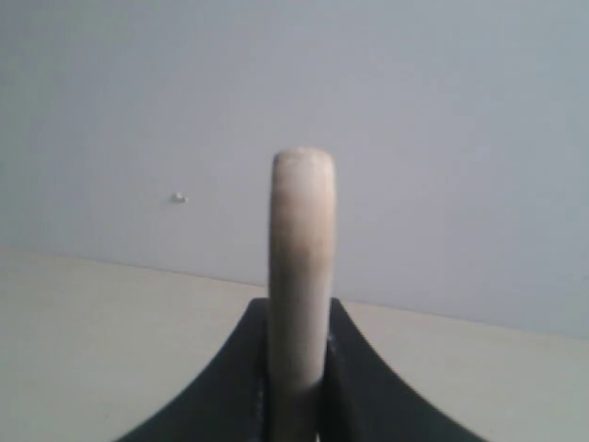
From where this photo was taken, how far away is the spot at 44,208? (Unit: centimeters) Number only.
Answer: 78.7
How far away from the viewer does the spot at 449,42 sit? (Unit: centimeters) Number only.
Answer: 50.2
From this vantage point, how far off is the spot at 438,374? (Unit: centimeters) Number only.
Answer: 51.0
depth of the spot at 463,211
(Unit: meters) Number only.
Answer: 0.561
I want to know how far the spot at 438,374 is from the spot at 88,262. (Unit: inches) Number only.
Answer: 22.4
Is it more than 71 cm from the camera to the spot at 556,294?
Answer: No.
